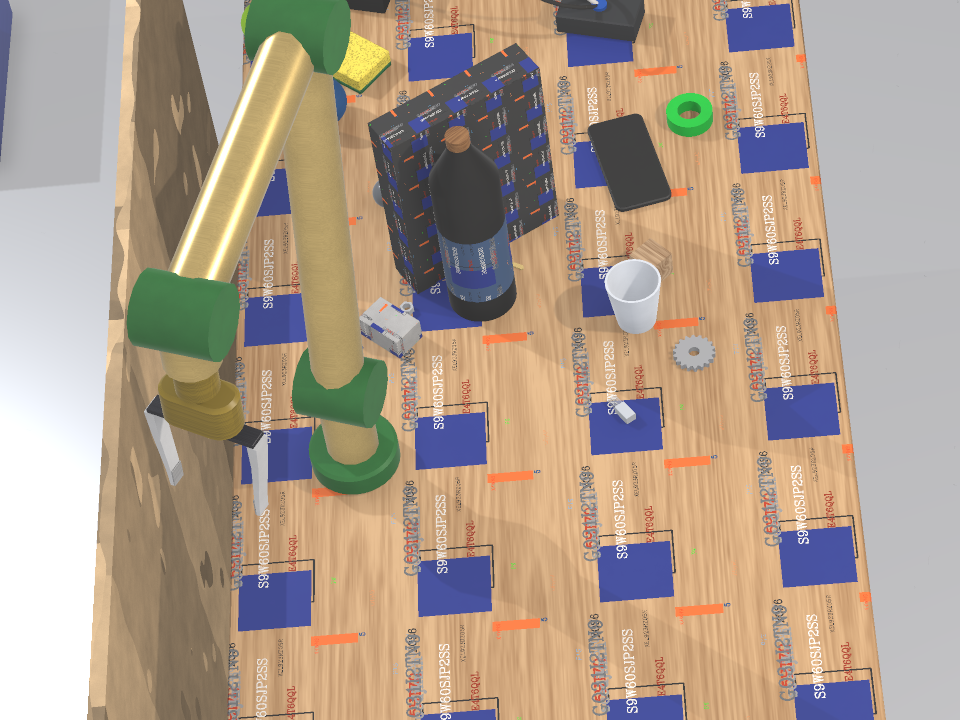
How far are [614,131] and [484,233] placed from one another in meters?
0.375

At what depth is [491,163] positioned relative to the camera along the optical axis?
13.399 ft

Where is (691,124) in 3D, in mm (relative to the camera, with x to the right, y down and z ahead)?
(281, -313, 4393)

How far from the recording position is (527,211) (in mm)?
4300

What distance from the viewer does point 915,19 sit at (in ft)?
17.546

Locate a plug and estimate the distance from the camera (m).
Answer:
[622, 409], 4.124 m

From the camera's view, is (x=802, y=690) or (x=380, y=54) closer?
(x=802, y=690)

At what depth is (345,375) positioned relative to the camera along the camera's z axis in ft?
12.989

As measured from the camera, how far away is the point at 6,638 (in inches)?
188.43

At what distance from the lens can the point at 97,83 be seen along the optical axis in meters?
5.450

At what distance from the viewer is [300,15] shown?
3.593 meters

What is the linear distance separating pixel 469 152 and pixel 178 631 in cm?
74.6

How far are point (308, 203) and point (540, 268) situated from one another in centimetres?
59.4

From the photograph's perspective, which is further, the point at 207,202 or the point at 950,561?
the point at 950,561

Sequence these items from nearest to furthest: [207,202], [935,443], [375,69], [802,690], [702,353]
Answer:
[207,202]
[802,690]
[702,353]
[375,69]
[935,443]

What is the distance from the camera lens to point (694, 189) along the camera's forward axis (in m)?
4.348

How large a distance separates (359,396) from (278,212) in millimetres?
512

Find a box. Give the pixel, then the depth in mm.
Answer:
(493, 128), 4148 mm

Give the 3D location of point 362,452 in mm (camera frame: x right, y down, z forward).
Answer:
(-145, 114, 4072)
